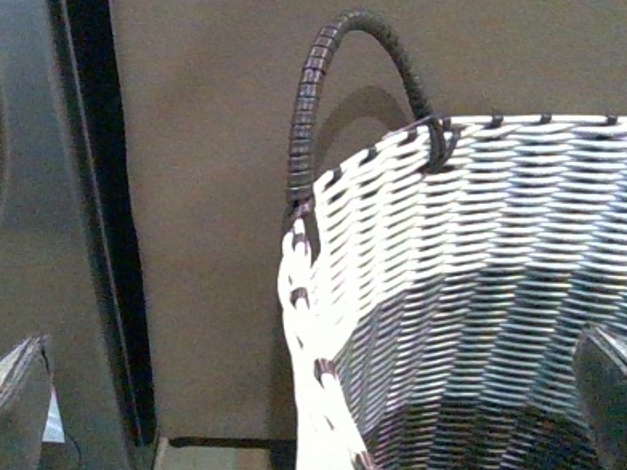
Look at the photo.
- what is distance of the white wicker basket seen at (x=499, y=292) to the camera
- roughly 0.511 meters
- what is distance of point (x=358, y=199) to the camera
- roughly 0.369 meters
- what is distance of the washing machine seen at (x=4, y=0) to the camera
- roughly 0.351 meters
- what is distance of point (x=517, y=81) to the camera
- roughly 0.424 meters
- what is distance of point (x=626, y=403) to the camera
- roughly 0.090 meters
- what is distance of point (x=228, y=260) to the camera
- roughly 0.497 meters
